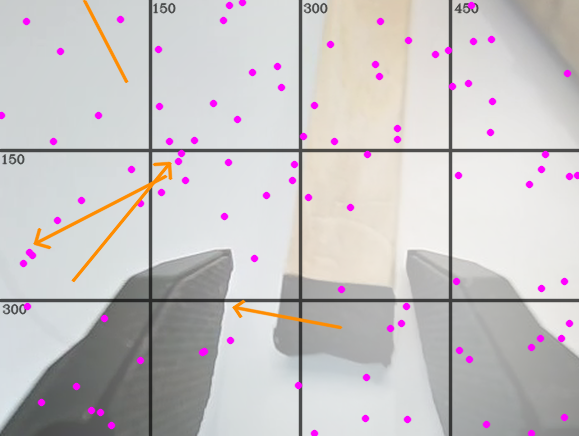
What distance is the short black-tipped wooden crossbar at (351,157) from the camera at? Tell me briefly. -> Around 10.3 cm.
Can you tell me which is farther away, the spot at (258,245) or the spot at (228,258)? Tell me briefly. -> The spot at (258,245).
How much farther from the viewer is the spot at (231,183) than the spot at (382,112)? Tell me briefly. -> Looks like 2.3 cm.
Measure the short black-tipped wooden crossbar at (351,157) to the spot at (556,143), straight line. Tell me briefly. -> Roughly 5.9 cm.
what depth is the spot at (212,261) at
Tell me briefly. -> Roughly 8.9 cm from the viewpoint.
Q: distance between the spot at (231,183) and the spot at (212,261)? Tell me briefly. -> Roughly 4.5 cm.
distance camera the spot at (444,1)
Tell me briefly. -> Looks like 13.9 cm.
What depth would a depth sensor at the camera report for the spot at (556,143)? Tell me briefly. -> Around 10.4 cm.
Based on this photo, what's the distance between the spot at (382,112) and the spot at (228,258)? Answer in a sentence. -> I get 5.8 cm.
